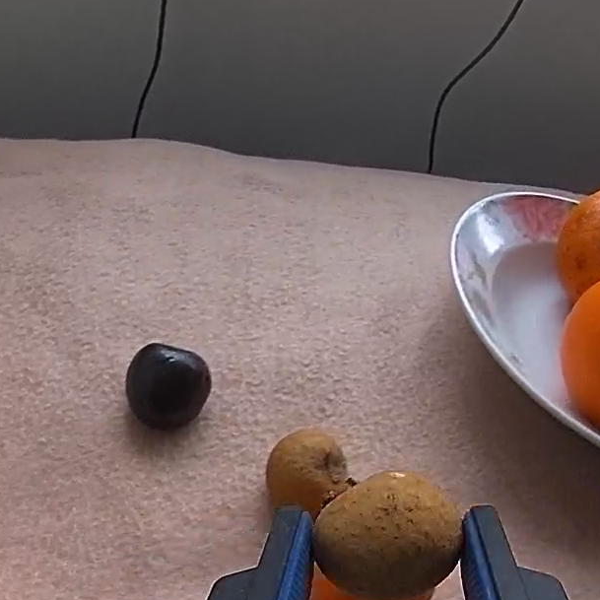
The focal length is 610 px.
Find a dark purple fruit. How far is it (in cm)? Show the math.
Location: (166, 382)
Endpoints: (158, 428), (176, 347)
Size in pixels = √((176 - 158)² + (428 - 347)²) = 83 px
Real size ≈ 2.6 cm
Distance = focal length · real size / size in pixels = 610 · 2.6 / 83 = 19.1 cm
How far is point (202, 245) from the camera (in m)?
0.250
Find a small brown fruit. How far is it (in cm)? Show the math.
Location: (385, 542)
Endpoints: (334, 584), (443, 493)
Size in pixels = √((443 - 334)² + (584 - 493)²) = 142 px
Real size ≈ 2.8 cm
Distance = focal length · real size / size in pixels = 610 · 2.8 / 142 = 12.0 cm
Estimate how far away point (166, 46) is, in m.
0.369
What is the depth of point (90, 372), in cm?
19.1
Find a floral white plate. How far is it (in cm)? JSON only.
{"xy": [505, 239], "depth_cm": 28.3}
